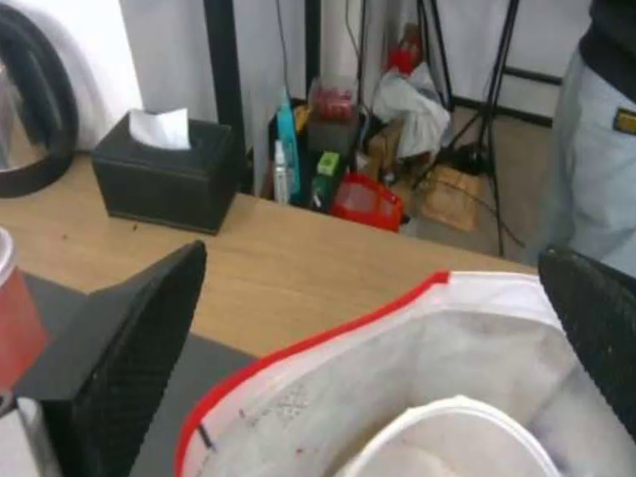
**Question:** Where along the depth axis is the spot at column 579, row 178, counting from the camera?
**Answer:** roughly 78.3 cm

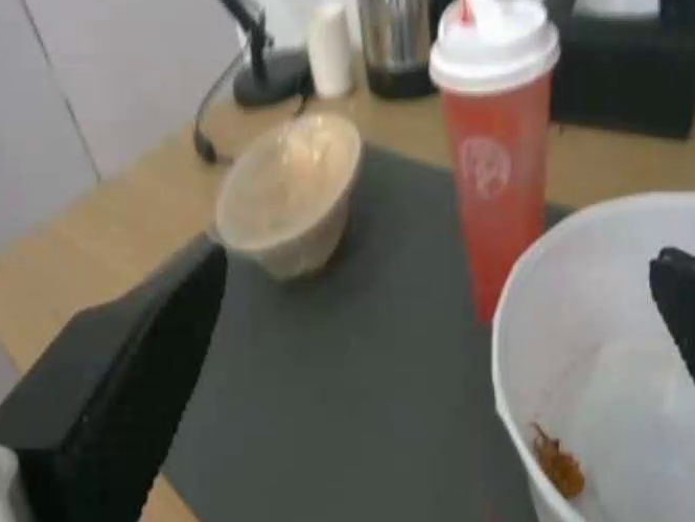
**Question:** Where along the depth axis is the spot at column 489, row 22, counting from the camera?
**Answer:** roughly 37.8 cm

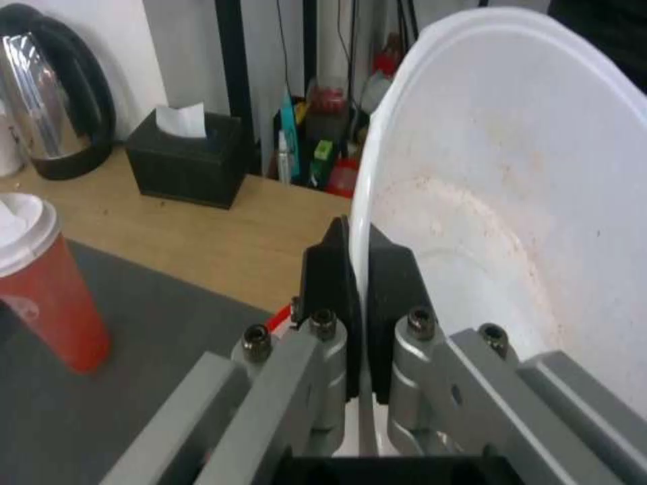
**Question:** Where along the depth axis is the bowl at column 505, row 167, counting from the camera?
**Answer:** roughly 20.0 cm

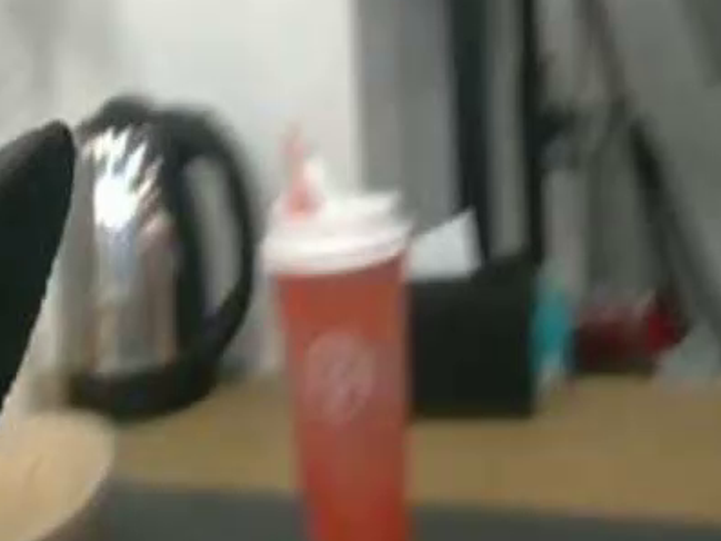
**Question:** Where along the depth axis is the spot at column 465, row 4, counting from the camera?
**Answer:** roughly 95.4 cm

